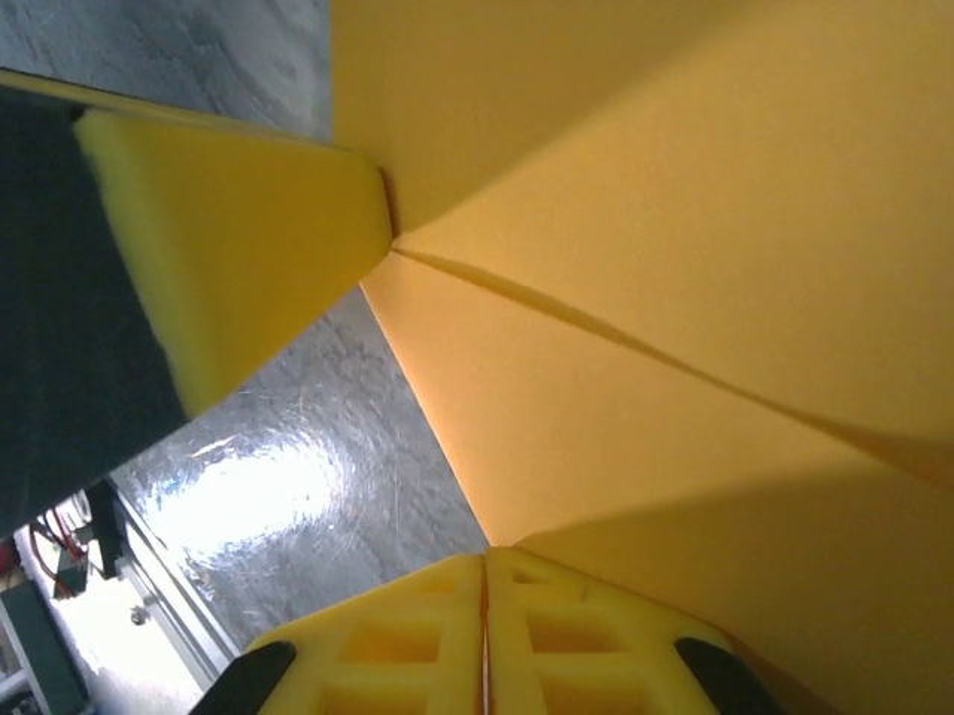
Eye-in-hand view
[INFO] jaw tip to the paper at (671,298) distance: 6 centimeters.
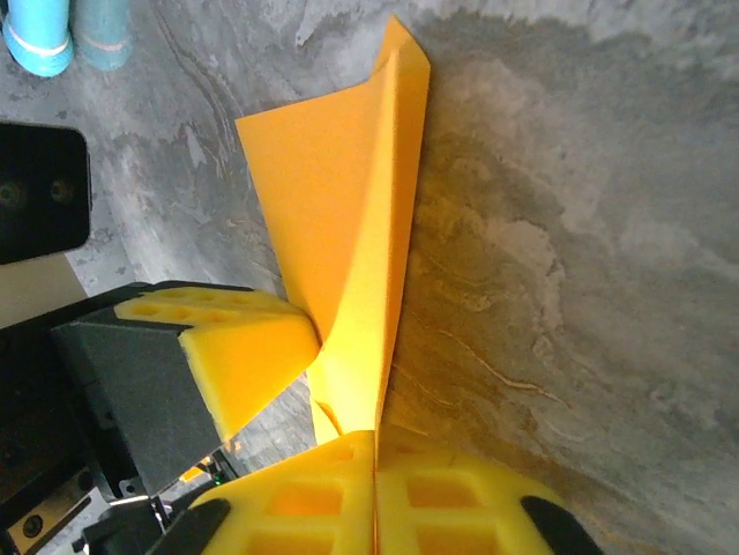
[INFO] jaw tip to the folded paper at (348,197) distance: 5 centimeters.
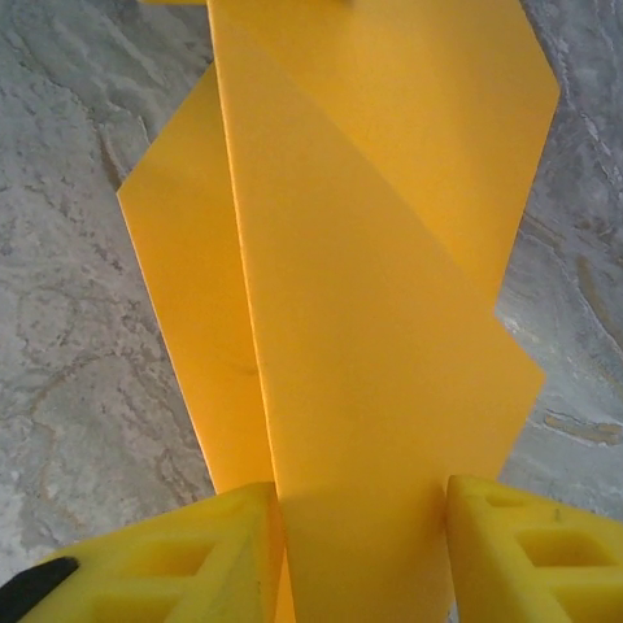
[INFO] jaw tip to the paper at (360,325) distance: 3 centimeters.
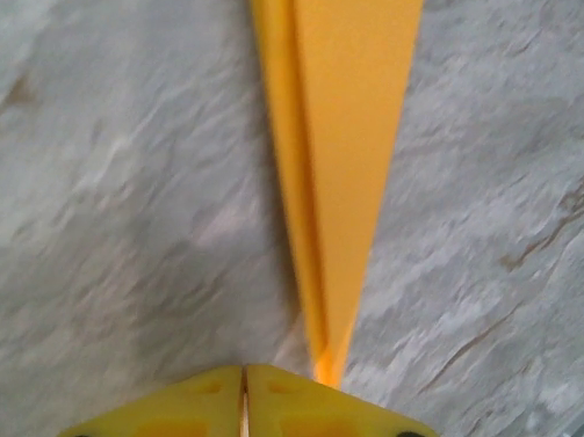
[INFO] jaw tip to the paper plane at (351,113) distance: 6 centimeters.
